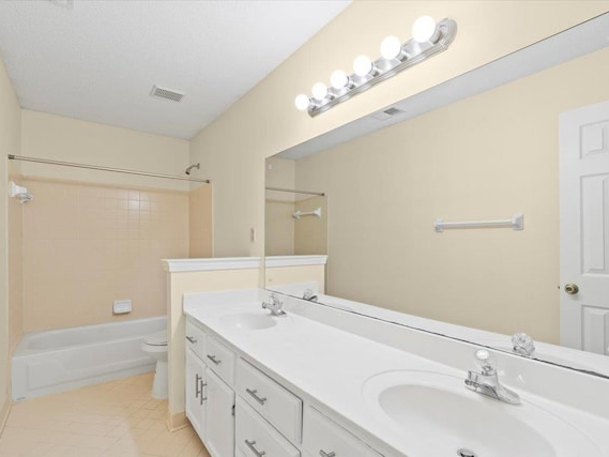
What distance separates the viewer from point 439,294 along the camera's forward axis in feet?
3.88

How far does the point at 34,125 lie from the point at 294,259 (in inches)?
111

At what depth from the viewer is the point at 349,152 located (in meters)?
1.58

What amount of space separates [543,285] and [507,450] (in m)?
0.44

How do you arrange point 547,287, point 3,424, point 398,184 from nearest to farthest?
point 547,287
point 398,184
point 3,424

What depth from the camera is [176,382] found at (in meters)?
2.13

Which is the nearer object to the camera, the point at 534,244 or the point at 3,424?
the point at 534,244

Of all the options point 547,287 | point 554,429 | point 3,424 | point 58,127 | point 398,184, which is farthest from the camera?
point 58,127

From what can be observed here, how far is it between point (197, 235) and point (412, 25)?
290cm

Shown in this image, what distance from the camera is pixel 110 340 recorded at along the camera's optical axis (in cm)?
293

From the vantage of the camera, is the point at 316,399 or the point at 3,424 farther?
the point at 3,424

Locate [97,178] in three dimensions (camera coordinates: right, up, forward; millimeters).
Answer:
(-2076, 506, 3309)

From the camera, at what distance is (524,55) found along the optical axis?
974mm

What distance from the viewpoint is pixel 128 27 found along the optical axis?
1.80 meters

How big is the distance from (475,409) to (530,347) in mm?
246

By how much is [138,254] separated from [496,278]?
11.3ft

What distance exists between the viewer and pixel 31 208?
299 centimetres

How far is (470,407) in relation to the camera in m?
0.89

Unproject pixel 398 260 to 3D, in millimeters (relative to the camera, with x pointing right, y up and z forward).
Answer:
(389, -133, 1328)

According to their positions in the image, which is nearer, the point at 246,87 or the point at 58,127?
the point at 246,87

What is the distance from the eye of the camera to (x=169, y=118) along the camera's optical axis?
3.11 m

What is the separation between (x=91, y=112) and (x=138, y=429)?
2.66 meters

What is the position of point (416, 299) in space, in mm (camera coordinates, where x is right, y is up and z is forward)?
(442, -277, 1261)
